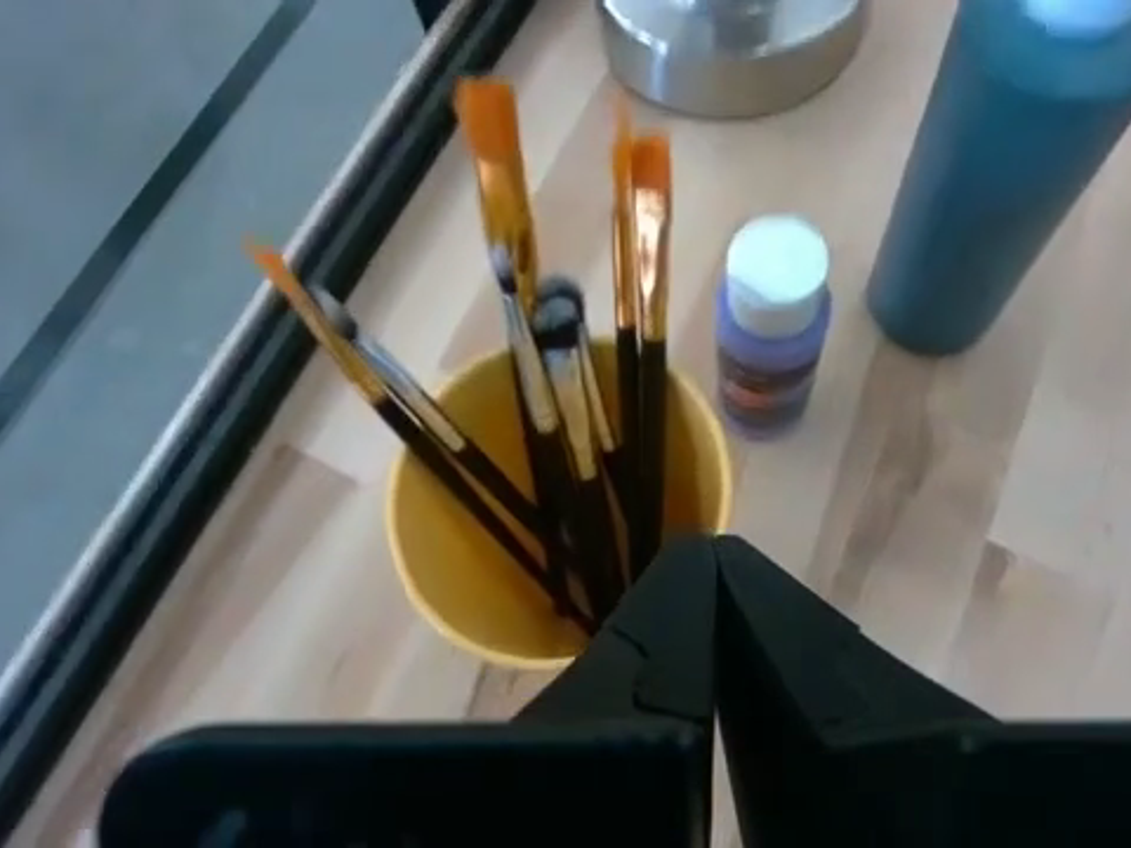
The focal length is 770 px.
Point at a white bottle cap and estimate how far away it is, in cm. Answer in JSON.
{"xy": [776, 255], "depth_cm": 19.8}
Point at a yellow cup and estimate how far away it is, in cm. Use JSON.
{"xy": [472, 592], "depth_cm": 19.5}
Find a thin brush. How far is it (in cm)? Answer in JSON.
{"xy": [554, 319], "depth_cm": 17.4}
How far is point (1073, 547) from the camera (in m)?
0.262
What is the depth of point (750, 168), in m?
0.329
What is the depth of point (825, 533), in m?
0.272
